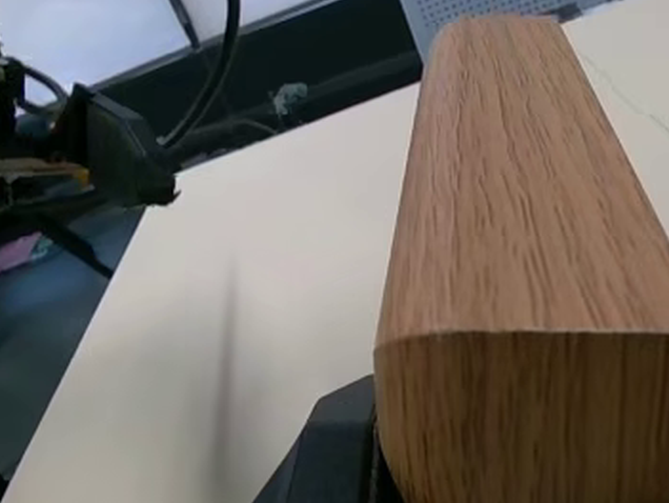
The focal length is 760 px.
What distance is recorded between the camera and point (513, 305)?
2.46 inches

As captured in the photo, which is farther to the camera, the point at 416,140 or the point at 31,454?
the point at 31,454

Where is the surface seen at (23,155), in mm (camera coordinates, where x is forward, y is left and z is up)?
(238, 92, 28)

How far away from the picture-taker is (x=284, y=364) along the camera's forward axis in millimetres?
370

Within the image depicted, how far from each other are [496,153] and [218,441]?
27.2 cm

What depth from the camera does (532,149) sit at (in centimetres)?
9.4

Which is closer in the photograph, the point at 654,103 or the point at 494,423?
the point at 494,423

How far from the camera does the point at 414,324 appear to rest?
6.2 cm

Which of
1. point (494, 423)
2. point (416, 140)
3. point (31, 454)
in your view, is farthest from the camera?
point (31, 454)

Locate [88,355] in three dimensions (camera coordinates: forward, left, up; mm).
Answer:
(477, 150, -65)

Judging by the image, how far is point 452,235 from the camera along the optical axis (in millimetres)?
75

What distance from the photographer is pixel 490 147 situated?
0.095 m

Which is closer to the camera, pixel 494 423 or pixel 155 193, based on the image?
pixel 494 423

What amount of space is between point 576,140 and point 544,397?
0.152 ft

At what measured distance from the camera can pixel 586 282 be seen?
65 millimetres

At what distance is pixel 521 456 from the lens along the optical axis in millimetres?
62

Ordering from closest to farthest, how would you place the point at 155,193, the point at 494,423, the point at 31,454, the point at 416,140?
1. the point at 494,423
2. the point at 416,140
3. the point at 155,193
4. the point at 31,454

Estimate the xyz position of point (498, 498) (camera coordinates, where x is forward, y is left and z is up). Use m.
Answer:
(0.064, -0.015, -0.022)

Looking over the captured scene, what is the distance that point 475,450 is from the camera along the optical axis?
0.063 metres

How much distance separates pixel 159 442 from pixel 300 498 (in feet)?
1.015

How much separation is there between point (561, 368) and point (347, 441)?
0.075 feet

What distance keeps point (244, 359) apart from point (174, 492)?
0.290ft
